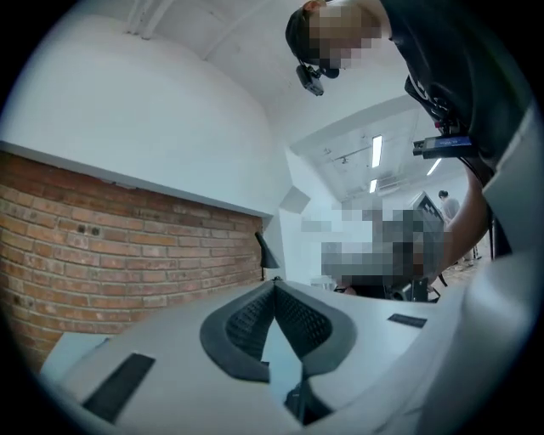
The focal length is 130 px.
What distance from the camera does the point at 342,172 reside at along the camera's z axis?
346.8cm

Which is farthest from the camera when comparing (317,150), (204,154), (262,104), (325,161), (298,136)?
(325,161)

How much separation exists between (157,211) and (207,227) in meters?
0.29

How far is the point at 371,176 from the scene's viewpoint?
3749 millimetres

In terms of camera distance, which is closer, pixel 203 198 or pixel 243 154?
pixel 203 198

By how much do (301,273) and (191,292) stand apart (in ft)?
2.83

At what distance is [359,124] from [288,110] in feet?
2.84

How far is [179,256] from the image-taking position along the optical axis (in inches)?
21.68

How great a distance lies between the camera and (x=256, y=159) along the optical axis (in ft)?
3.45

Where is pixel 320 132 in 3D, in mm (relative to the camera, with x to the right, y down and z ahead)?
(471, -829, 1097)

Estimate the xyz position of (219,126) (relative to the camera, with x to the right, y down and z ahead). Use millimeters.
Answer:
(-383, -661, 785)

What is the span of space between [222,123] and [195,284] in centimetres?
108.8

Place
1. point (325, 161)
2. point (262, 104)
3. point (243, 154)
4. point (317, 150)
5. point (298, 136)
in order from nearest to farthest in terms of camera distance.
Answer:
point (243, 154) → point (298, 136) → point (262, 104) → point (317, 150) → point (325, 161)

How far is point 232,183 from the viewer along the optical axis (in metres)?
0.78

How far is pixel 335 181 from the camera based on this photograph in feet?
12.98

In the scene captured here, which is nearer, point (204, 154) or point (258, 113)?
point (204, 154)

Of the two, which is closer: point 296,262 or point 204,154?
point 204,154

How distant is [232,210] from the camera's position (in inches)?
35.40

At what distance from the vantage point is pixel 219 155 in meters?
0.74

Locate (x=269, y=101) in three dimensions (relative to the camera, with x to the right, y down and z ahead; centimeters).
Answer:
(-3.7, -178.4, 159.3)

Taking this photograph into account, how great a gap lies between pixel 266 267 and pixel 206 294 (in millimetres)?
376

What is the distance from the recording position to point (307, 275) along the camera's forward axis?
1143 millimetres

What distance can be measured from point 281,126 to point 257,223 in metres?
1.21
